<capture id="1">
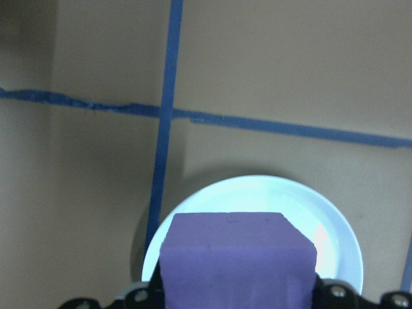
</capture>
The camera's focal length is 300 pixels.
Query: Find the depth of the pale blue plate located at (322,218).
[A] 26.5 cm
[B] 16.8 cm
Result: A
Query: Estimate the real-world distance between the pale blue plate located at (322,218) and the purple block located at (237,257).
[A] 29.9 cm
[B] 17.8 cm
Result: B
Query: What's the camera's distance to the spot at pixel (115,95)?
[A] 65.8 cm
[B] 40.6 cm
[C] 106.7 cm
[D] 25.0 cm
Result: D
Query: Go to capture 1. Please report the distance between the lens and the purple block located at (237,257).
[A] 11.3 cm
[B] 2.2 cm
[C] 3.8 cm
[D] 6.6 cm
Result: A
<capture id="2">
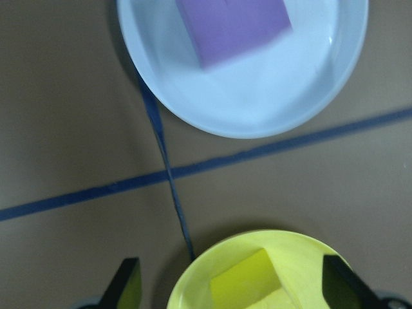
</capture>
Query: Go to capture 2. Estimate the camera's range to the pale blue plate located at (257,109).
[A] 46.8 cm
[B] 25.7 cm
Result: B
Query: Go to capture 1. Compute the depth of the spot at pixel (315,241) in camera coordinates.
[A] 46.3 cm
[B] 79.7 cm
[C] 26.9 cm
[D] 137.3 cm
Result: C
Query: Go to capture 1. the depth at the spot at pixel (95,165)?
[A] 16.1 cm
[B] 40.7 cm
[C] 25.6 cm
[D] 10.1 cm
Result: C
